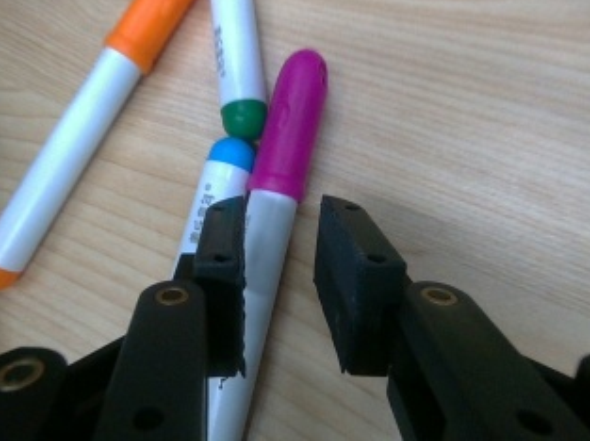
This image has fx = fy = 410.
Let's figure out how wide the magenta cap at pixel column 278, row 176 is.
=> Around 1.5 cm.
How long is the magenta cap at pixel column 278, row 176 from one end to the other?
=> Around 4.5 cm.
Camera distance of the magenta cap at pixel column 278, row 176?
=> Around 11.8 cm.
